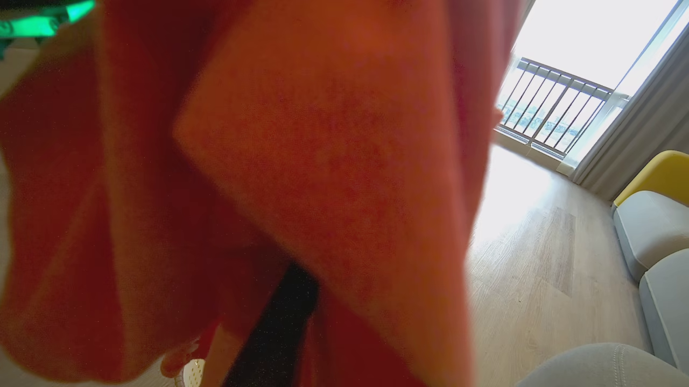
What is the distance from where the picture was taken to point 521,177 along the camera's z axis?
2.274 metres

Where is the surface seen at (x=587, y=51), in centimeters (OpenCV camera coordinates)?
(247.0, -143.6, 259.3)

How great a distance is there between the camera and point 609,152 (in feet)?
8.368

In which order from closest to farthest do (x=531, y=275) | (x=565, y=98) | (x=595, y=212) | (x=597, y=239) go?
(x=531, y=275) → (x=597, y=239) → (x=595, y=212) → (x=565, y=98)

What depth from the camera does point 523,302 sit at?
0.917 metres

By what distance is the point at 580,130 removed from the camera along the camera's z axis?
280.0 cm

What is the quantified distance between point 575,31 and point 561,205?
1.987m

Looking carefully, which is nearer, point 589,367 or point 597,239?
point 589,367

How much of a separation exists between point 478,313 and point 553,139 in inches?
121.94

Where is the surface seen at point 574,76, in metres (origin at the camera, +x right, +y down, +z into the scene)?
(2.424, -1.222, 2.715)

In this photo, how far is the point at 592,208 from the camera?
2.142 meters

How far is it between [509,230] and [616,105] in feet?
7.996

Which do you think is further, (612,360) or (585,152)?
(585,152)

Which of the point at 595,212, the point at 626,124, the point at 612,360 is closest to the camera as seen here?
the point at 612,360

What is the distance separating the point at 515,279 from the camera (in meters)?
1.019

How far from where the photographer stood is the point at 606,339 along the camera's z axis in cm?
88.1

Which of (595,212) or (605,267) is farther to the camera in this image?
(595,212)

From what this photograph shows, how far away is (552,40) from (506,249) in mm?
2856

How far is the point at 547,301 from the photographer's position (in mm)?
960

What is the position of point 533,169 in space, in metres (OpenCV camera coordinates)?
(1.947, -0.243, 2.703)

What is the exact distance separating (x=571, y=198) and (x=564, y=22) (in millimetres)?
1884

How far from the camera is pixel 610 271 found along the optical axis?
1.318m

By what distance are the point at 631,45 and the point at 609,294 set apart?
2726mm
